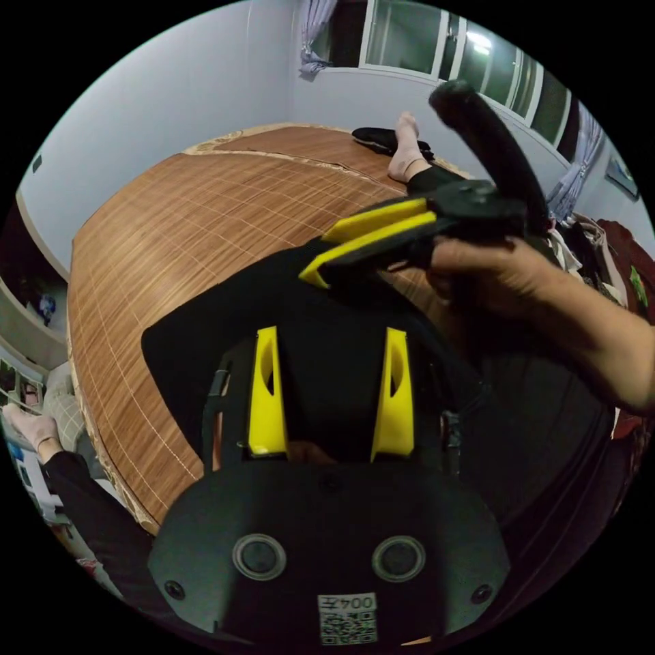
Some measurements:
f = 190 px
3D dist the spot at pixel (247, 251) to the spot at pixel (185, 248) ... 15.5cm
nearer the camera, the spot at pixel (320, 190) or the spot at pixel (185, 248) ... the spot at pixel (185, 248)
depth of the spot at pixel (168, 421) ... 18.7cm
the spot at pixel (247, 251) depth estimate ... 31.9cm
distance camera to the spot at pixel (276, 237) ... 33.9cm
